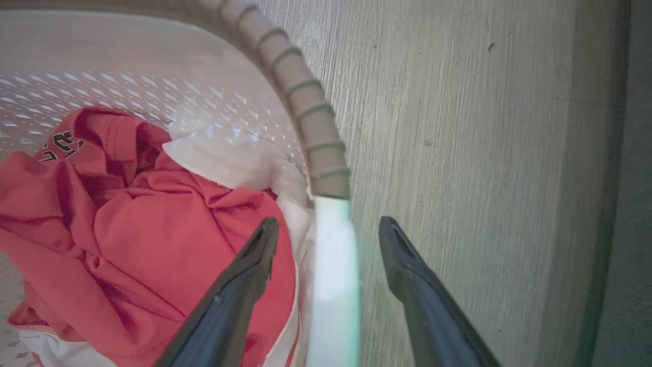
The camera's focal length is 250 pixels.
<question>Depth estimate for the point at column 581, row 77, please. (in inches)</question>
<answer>Roughly 7.9 inches from the viewpoint.</answer>
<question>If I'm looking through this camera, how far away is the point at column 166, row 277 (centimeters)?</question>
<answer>The point at column 166, row 277 sits about 17.8 centimeters away.</answer>
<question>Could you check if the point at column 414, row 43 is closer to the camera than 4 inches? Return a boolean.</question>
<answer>False</answer>
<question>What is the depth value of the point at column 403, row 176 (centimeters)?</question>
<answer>21.3 centimeters.</answer>
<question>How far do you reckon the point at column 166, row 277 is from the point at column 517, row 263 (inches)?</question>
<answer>10.6 inches or so.</answer>
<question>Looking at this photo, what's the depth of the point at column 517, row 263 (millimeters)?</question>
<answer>That's 198 millimeters.</answer>
